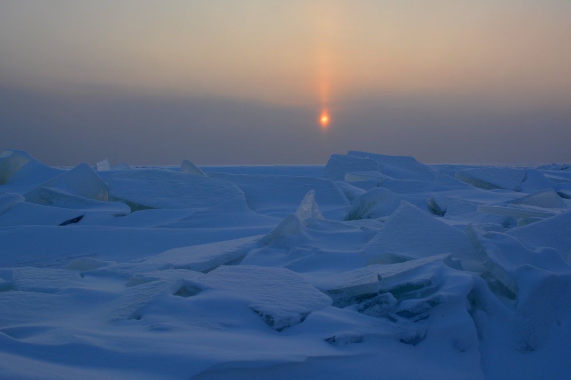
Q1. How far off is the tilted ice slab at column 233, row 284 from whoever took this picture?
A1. That's 3.79 meters.

